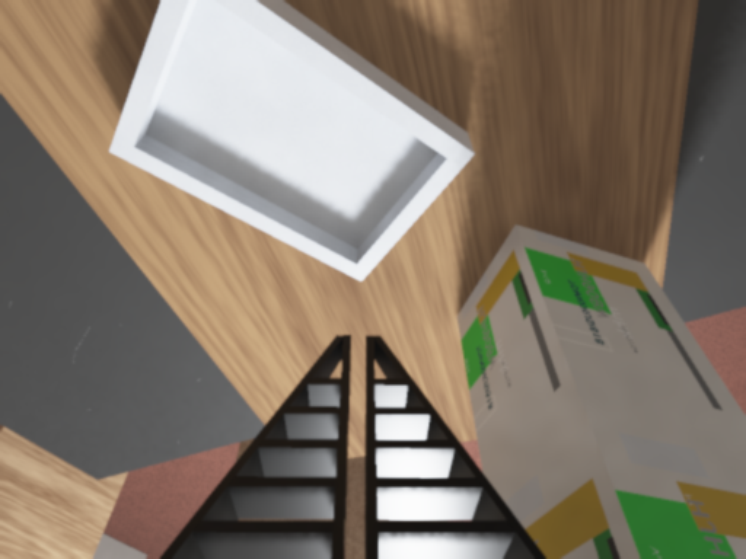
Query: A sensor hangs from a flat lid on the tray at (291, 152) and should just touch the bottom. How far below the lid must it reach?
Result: 0.5 inches
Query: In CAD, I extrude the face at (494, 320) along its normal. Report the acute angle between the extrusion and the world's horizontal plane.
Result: 0 deg
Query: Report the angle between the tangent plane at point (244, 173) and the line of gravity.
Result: 90 deg
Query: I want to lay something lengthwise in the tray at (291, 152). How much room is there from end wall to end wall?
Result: 4.2 inches
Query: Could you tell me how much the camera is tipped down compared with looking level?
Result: 49 deg
